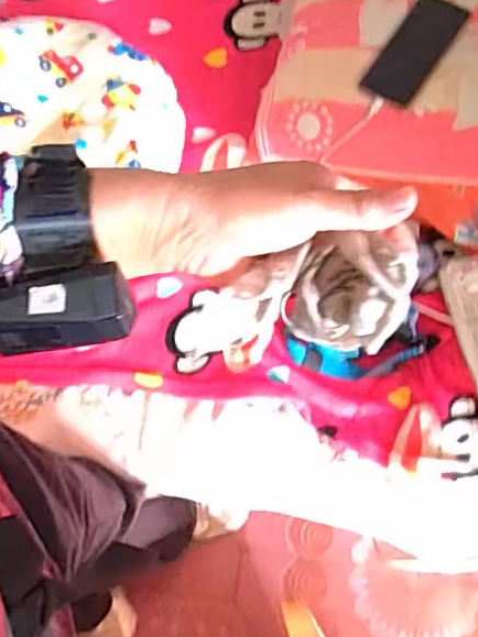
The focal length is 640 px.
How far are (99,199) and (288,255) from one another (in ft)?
0.32

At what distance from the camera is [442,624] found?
1.10 meters

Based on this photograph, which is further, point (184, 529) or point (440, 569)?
point (184, 529)

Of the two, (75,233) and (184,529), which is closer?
(75,233)

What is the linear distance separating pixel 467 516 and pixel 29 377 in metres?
0.58

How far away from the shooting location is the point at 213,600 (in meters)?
1.13

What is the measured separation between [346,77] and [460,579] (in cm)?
85.7

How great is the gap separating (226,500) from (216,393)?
6.15 inches

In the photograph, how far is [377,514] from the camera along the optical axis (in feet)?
2.75

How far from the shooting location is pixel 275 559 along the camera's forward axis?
113.5cm

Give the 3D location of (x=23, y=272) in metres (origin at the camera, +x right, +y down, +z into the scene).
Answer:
(-0.101, -0.022, 0.306)

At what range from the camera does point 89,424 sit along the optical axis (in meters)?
0.83

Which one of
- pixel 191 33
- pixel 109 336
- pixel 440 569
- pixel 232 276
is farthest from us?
pixel 191 33

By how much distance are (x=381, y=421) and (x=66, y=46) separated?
677 mm

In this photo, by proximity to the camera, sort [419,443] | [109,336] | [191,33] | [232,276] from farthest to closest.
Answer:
1. [191,33]
2. [419,443]
3. [232,276]
4. [109,336]

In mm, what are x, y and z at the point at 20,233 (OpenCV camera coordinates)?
(-103, -40, 304)

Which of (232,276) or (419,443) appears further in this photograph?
(419,443)

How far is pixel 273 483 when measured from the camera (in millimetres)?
841

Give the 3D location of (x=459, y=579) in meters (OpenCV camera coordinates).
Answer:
(0.381, 0.447, 1.114)

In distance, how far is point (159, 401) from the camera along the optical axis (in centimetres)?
83.6

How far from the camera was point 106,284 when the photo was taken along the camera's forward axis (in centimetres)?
29.5

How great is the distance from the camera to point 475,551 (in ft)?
2.75

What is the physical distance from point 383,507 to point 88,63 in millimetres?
719
